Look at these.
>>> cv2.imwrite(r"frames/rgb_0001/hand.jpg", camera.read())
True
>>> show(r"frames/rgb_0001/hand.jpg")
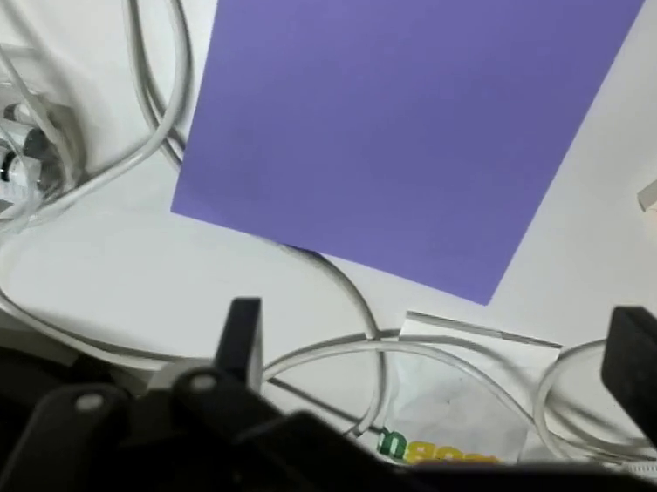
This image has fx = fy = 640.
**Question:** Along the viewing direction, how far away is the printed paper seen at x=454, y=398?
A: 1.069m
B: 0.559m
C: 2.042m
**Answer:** B

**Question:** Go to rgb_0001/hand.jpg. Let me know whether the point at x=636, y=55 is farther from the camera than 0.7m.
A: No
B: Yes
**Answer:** A

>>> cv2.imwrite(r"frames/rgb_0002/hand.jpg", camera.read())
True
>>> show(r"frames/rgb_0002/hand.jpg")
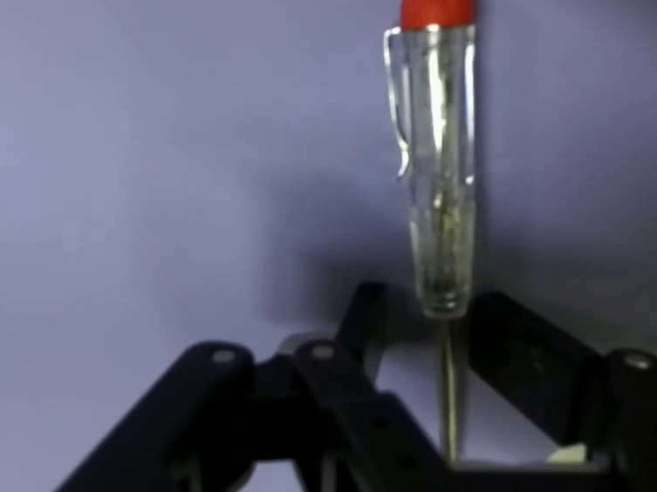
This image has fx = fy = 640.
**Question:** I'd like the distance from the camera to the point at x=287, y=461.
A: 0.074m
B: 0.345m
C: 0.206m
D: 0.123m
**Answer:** D

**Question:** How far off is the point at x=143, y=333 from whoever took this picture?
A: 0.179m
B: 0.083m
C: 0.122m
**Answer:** A

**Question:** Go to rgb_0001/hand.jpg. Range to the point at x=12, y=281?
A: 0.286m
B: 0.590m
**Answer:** B

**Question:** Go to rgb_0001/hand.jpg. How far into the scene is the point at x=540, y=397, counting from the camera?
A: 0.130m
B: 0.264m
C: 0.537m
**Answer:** C

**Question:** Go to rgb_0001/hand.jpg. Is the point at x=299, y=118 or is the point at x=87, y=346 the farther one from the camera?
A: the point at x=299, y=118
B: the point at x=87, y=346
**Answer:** B

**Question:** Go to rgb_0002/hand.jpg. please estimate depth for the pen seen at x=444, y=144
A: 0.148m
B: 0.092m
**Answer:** A

